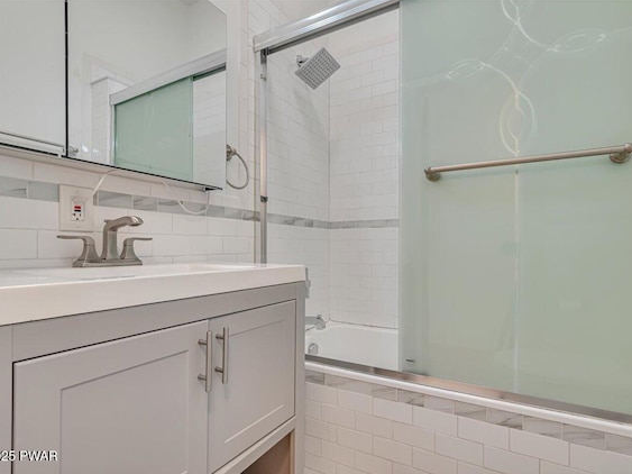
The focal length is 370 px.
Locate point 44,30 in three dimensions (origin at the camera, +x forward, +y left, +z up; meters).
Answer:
(1.07, 0.77, 0.58)

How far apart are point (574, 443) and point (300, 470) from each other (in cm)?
87

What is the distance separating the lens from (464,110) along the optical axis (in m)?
1.41

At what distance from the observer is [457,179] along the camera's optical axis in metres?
1.42

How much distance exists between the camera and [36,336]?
0.62 m

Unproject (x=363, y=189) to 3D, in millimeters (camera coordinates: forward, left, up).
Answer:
(2587, -338, 340)

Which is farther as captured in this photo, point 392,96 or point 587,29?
point 392,96

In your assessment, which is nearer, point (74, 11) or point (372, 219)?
point (74, 11)

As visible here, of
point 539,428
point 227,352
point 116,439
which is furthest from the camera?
point 539,428

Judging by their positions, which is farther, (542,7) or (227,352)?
(542,7)

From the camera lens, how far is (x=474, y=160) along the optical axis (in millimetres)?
1387

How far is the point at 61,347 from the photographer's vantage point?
65cm

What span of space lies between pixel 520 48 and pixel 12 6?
1584 millimetres

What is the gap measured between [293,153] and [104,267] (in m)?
1.42

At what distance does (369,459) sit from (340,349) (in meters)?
0.93

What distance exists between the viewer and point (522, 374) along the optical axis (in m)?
1.27

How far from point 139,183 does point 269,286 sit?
645 mm

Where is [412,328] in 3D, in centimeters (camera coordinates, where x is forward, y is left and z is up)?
(152, -41, -38)

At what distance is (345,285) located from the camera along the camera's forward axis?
8.64 ft

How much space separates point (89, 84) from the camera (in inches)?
46.4

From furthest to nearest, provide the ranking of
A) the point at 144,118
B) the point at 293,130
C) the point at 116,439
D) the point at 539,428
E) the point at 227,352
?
the point at 293,130, the point at 144,118, the point at 539,428, the point at 227,352, the point at 116,439

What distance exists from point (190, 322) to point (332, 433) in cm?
97

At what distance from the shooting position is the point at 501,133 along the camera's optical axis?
4.40ft
